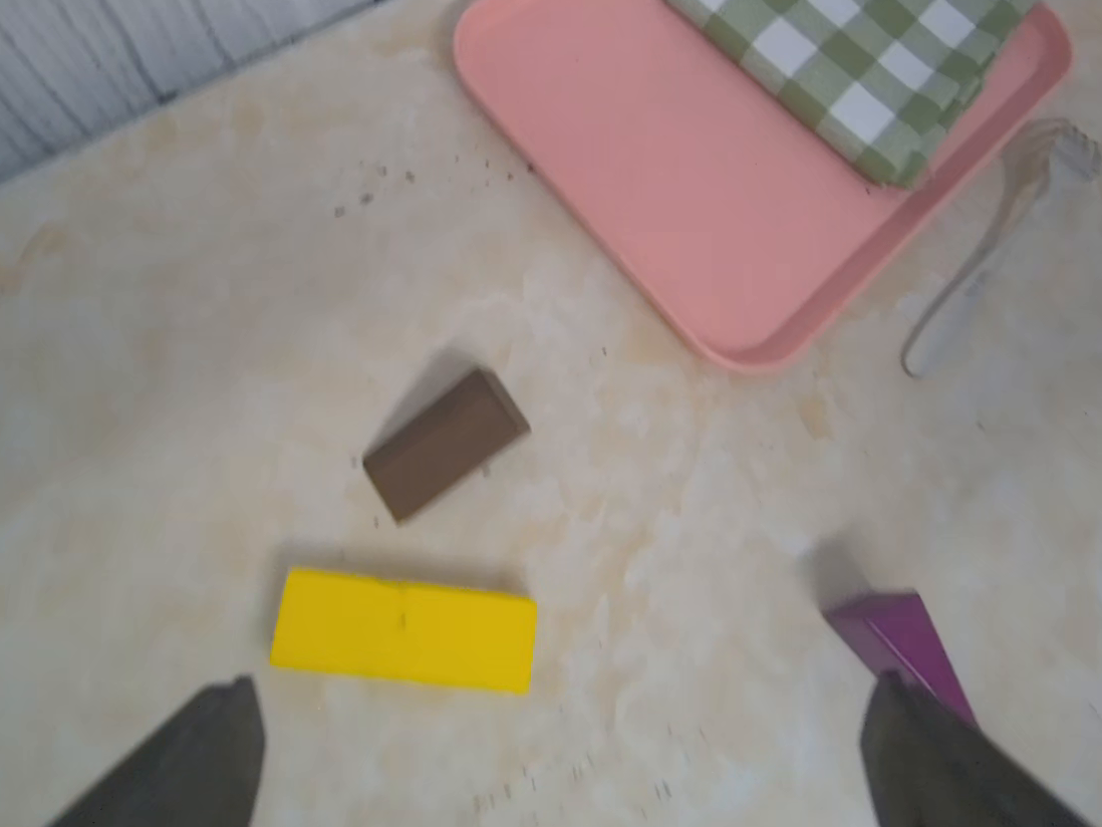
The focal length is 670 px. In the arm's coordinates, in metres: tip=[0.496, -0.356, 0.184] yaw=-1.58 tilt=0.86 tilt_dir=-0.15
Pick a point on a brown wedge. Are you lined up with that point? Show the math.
Brown wedge: at (443, 442)
Going straight down, the gripper lands at: (475, 653)
Offset right in the image ≈ -0.015 m
Offset up in the image ≈ 0.069 m
Image right, in the arm's axes = (cos(yaw), sin(yaw)) = (cos(-1.58), sin(-1.58)) = (-0.009, -1.000)
Image up, in the arm's axes = (-sin(yaw), cos(yaw)) = (1.000, -0.009)
Move = offset right × image right + offset up × image up = -0.015 × (-0.009, -1.000) + 0.069 × (1.000, -0.009) = (0.069, 0.014) m
Goal = tip + move = (0.496, -0.356) + (0.069, 0.014) = (0.565, -0.342) m
Length of the move = √(0.069² + 0.014²) = 0.070 m
Lined up (within 0.02 m)? 0.070 ≥ 0.02, so no
